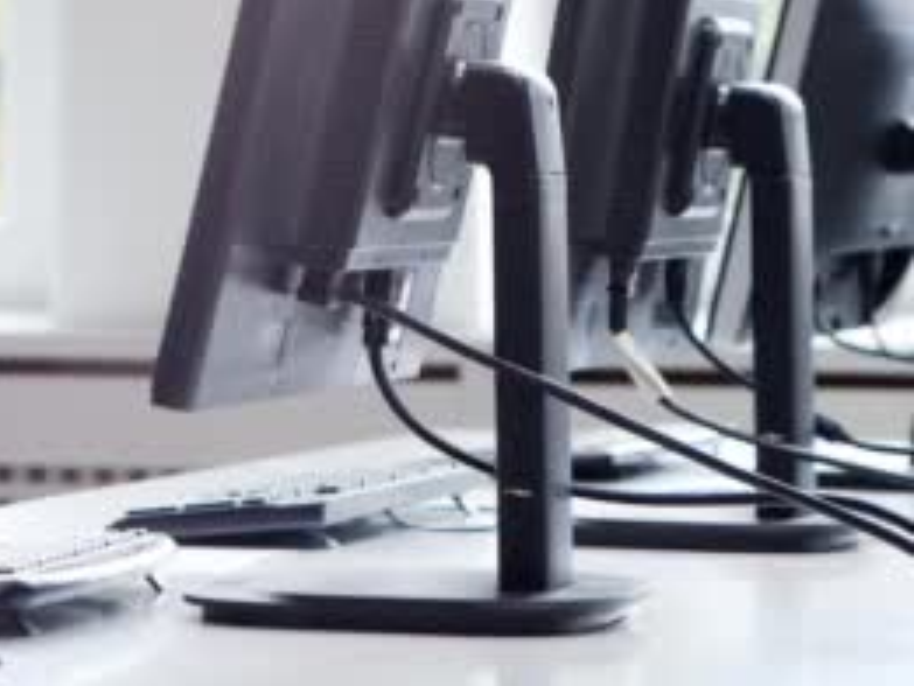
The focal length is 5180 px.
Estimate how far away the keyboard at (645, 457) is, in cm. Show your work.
Endpoints: (570, 454), (718, 449)
True span: about 8.2 cm
Span in the image = sqrt((718 - 570)^2 + (454 - 449)^2) = 148 px
Depth = focal length * true span / span in the image = 5180 * 8.2 / 148 = 287.0 cm
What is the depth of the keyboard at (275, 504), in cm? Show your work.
Endpoints: (115, 528), (485, 476)
True span: about 18.3 cm
Span in the image = sqrt((485 - 115)^2 + (528 - 476)^2) = 374 px
Depth = focal length * true span / span in the image = 5180 * 18.3 / 374 = 253.5 cm
